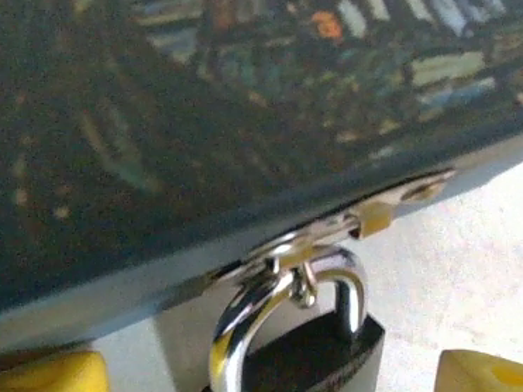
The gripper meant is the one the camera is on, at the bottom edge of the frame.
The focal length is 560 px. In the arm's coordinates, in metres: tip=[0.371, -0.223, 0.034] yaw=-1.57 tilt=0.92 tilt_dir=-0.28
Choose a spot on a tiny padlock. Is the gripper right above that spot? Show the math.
Tiny padlock: at (289, 391)
Going straight down, the gripper lands at: (271, 383)
Error right in the image ≈ 0.002 m
Error up in the image ≈ -0.001 m
Image right, in the arm's axes = (cos(yaw), sin(yaw)) = (cos(-1.57), sin(-1.57)) = (0.001, -1.000)
Image up, in the arm's axes = (-sin(yaw), cos(yaw)) = (1.000, 0.001)
Move = error right * image right + error up * image up = 0.002 * (0.001, -1.000) + (-0.001) * (1.000, 0.001) = (-0.001, -0.002) m
New position = tip + move = (0.371, -0.223) + (-0.001, -0.002) = (0.370, -0.225) m
Length of the move = sqrt((-0.001)^2 + (-0.002)^2) = 0.002 m
Lined up (within 0.02 m)? 0.002 < 0.02, so yes
